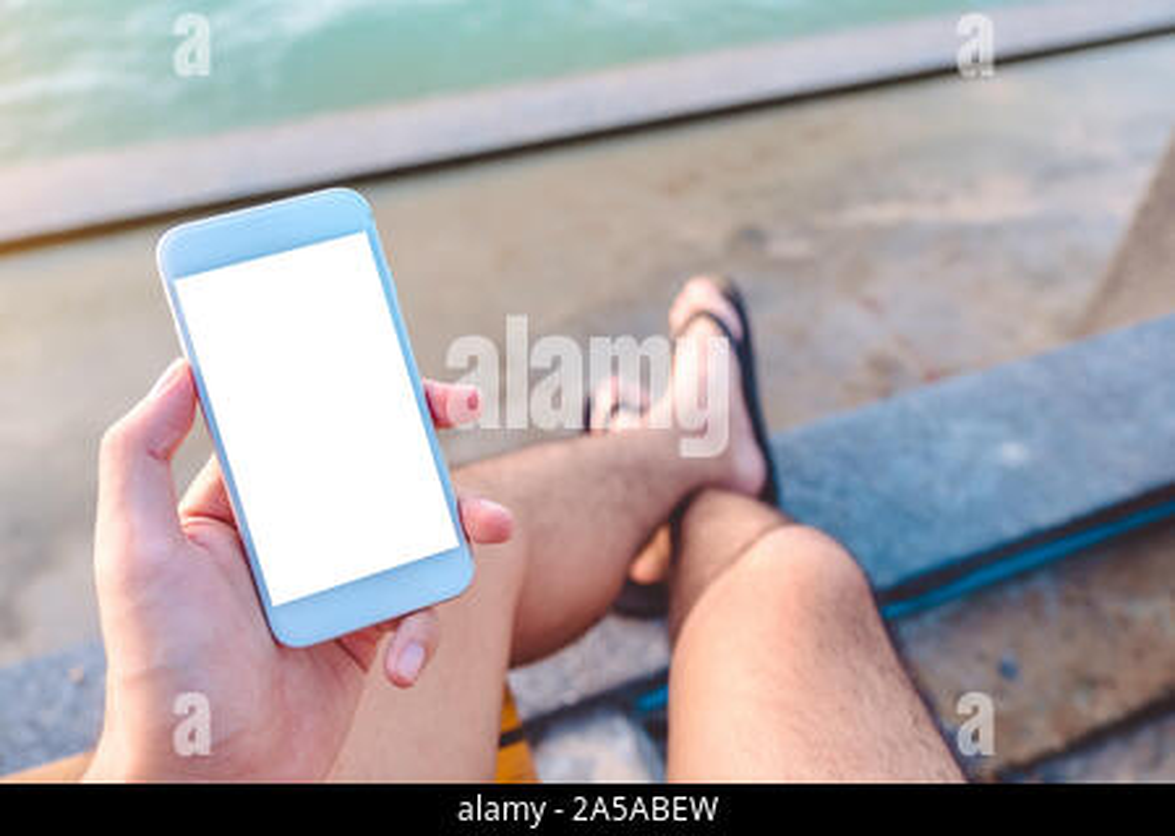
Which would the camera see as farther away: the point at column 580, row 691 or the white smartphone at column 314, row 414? The point at column 580, row 691.
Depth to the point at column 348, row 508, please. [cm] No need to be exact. About 37 cm.
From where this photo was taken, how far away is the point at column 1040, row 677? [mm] About 517 mm.
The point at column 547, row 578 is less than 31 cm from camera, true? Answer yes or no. No.
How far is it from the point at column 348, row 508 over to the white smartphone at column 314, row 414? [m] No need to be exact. About 0.03 m.
